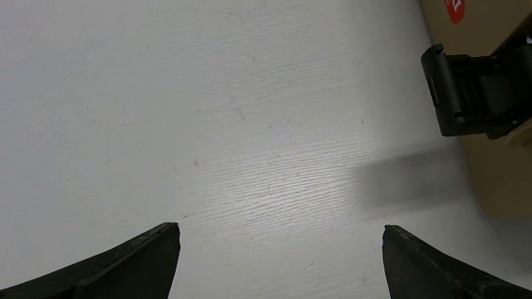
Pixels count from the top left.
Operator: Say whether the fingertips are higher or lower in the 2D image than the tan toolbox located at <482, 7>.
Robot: lower
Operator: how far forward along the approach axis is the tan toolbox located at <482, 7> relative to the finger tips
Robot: 18.6 centimeters
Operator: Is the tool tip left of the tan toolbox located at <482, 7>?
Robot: yes
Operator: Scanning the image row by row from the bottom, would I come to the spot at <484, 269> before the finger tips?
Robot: yes
